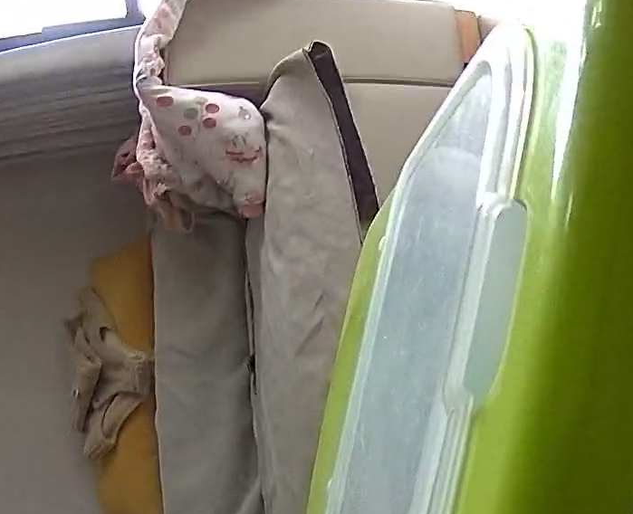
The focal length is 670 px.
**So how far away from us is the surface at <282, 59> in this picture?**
approx. 1.24 m

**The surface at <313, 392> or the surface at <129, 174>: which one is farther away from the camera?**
the surface at <129, 174>

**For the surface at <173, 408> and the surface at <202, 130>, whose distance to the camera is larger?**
the surface at <173, 408>

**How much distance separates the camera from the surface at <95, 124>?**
approx. 1.77 m

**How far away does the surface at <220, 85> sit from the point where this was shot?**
approx. 1.25 m

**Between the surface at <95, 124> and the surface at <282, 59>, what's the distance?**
approx. 0.75 m

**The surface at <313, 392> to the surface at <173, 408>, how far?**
approx. 0.72 m

